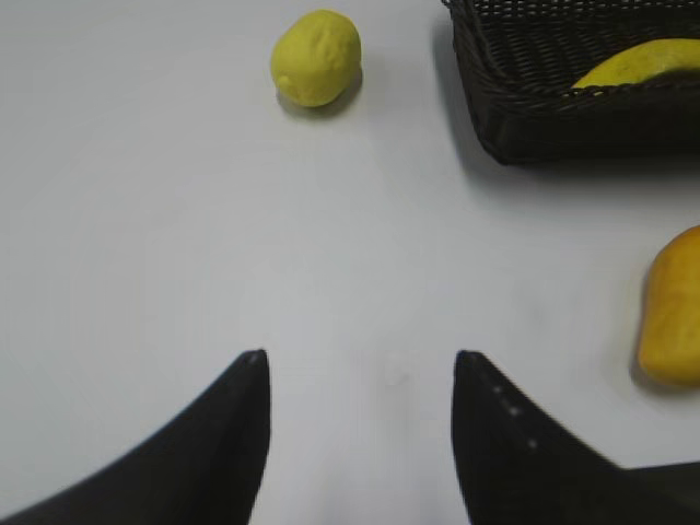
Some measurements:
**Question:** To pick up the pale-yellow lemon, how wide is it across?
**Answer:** about 7.3 cm

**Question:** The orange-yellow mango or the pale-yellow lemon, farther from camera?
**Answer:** the pale-yellow lemon

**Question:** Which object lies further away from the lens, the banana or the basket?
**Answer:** the banana

